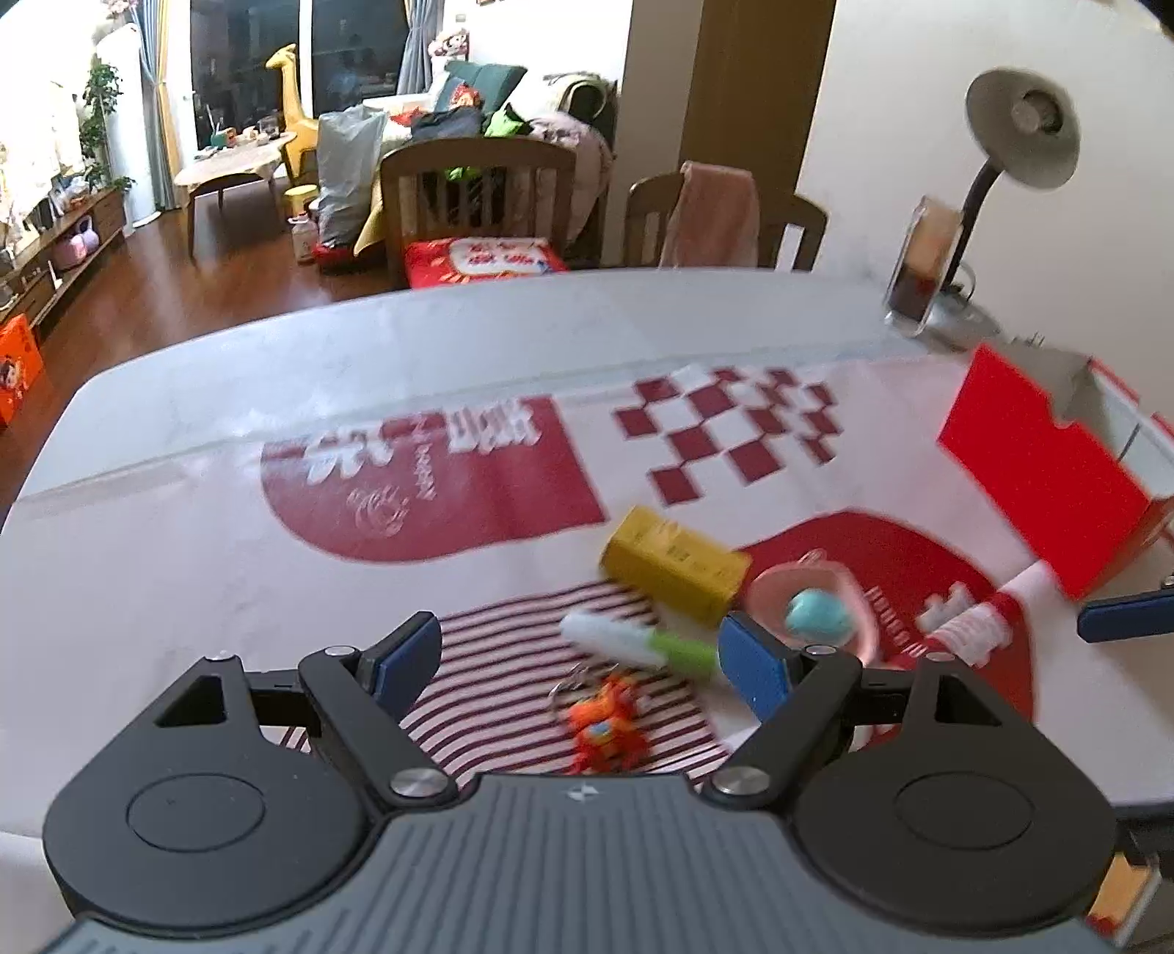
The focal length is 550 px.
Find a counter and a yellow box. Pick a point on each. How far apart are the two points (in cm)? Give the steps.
Counter: at (219, 557), depth ≈ 27.8 cm
Yellow box: at (672, 563), depth ≈ 27.4 cm
Gap in the image plane ≈ 26.3 cm
Depth gap = 27.8 − 27.4 = 0.4 cm
Distance = √(gap in the image plane² + depth gap²) = √(26.3² + 0.4²) = 26.3 cm
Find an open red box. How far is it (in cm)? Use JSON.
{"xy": [1041, 470], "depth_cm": 31.8}
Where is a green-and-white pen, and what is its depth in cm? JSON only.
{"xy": [638, 641], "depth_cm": 25.4}
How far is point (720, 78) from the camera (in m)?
1.673
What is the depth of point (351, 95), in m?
3.234
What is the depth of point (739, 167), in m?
2.000
